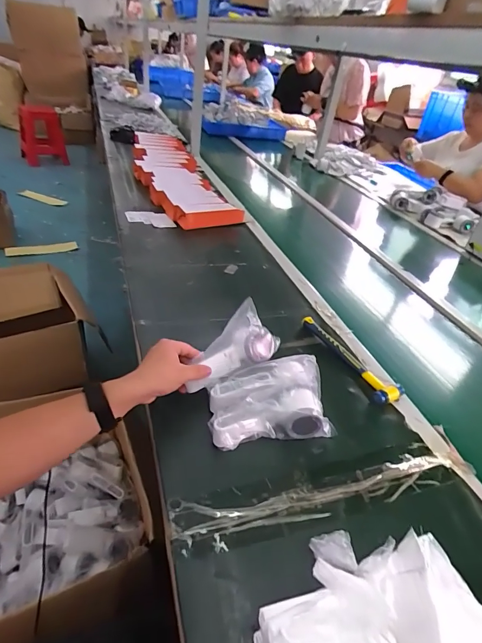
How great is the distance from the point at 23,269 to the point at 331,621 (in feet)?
4.900

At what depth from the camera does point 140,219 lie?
1.155m

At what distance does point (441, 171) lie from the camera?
1.721m

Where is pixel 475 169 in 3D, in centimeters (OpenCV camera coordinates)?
(104.2, -67.4, 168.9)

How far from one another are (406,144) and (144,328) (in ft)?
5.183

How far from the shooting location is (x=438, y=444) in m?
0.596

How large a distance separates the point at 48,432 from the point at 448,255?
2.118 meters

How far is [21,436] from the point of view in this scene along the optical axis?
43.2 centimetres

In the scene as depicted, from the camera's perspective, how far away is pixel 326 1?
0.883 metres

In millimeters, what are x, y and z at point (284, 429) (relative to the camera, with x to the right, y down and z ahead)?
(64, 159, 560)

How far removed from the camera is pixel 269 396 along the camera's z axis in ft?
1.867

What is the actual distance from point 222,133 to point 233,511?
2.360m

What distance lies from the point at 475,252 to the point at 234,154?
4.846 feet

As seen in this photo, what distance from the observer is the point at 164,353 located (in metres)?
0.561

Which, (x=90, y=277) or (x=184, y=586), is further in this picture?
(x=90, y=277)

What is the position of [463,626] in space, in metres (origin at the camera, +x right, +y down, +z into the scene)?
(0.208, 0.284, 0.354)

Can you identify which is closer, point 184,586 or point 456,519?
point 184,586

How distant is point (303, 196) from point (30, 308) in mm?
1193

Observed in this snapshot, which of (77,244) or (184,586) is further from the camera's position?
(77,244)

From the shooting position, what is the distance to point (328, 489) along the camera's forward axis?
50.5 cm

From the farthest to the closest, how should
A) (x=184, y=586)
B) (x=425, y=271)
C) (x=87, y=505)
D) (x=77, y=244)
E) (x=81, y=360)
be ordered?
(x=77, y=244)
(x=425, y=271)
(x=81, y=360)
(x=87, y=505)
(x=184, y=586)

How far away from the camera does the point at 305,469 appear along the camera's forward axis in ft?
1.752

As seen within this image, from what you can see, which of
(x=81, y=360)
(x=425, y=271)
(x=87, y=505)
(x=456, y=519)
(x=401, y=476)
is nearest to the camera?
(x=456, y=519)
